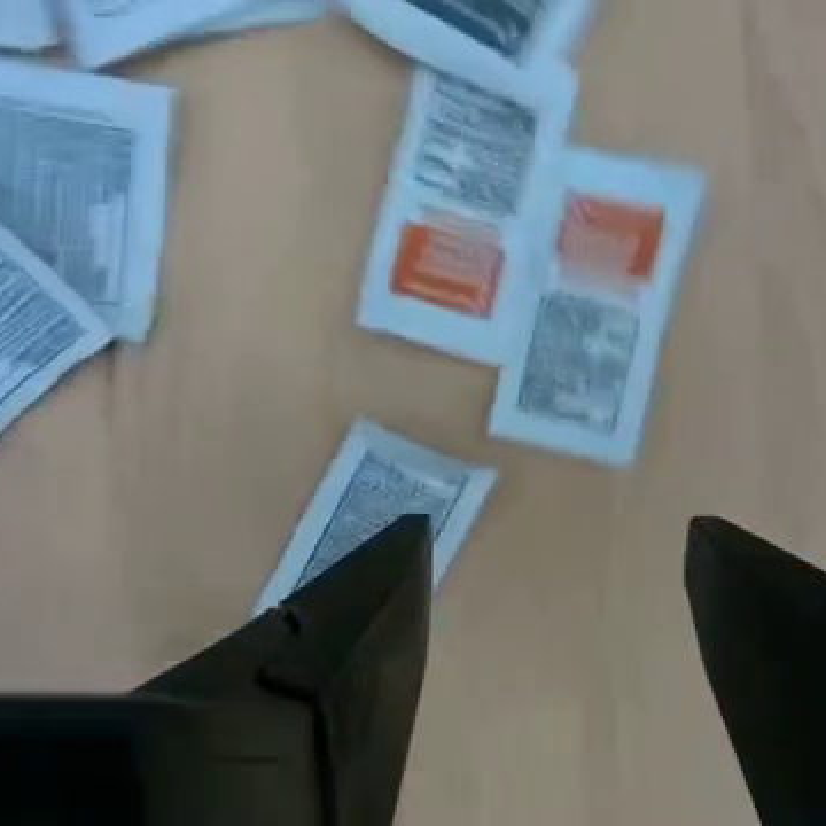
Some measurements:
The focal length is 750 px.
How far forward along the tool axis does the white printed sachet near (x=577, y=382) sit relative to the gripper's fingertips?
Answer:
Approximately 0.042 metres.
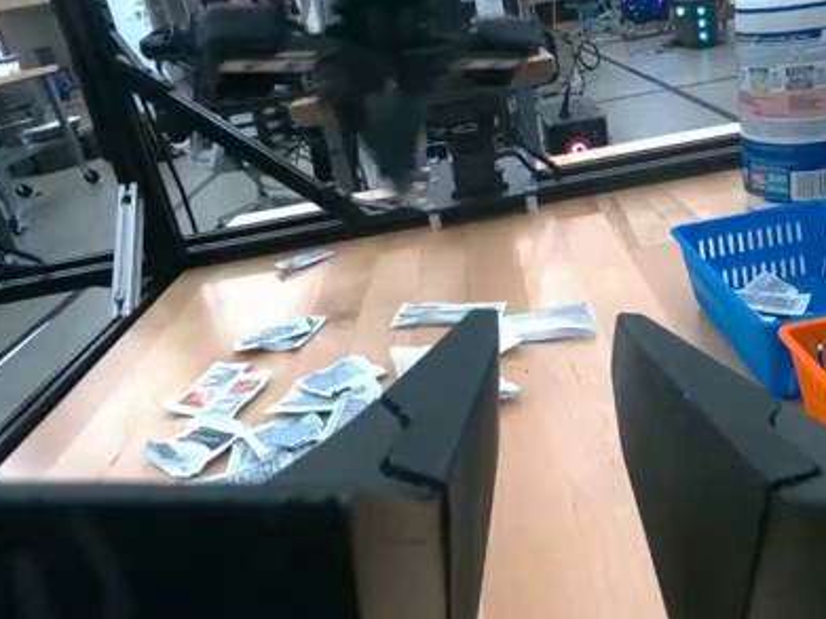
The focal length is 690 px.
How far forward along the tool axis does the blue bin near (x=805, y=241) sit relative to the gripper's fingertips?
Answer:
Approximately 0.369 metres.
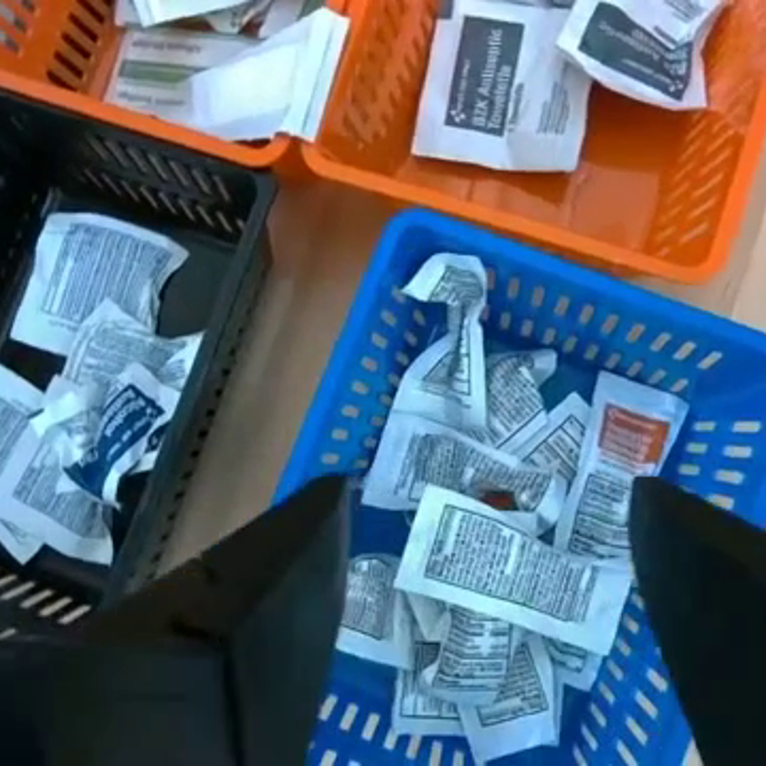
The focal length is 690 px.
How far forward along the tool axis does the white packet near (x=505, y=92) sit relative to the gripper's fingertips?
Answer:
Approximately 0.144 metres.
